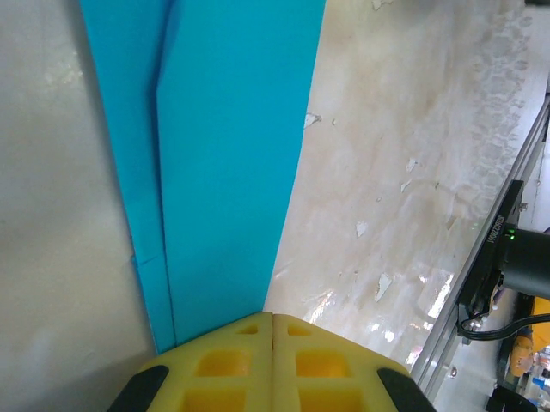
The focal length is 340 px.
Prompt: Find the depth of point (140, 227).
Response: The depth is 6.2 centimeters.

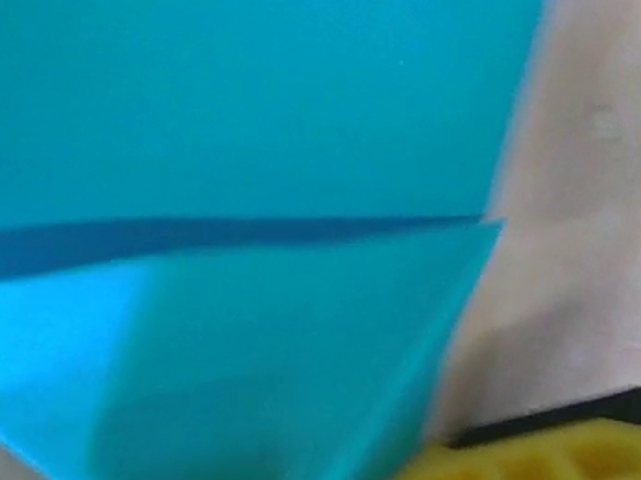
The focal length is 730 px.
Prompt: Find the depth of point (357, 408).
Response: The depth is 10.1 centimeters.

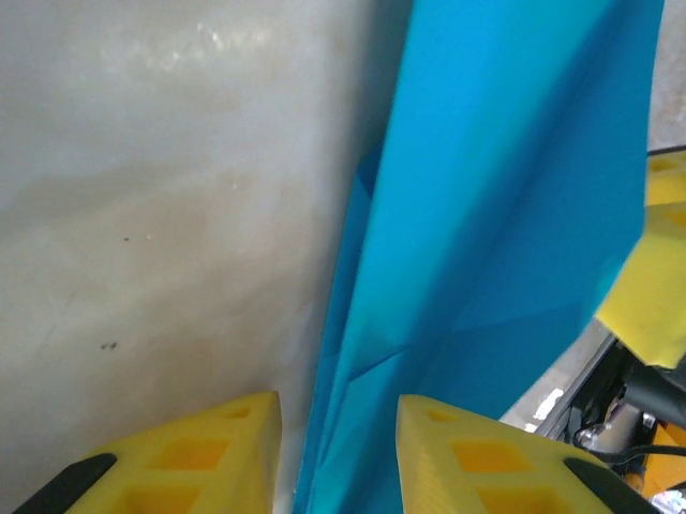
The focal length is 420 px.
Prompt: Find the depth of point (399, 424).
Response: The depth is 9.2 centimeters.

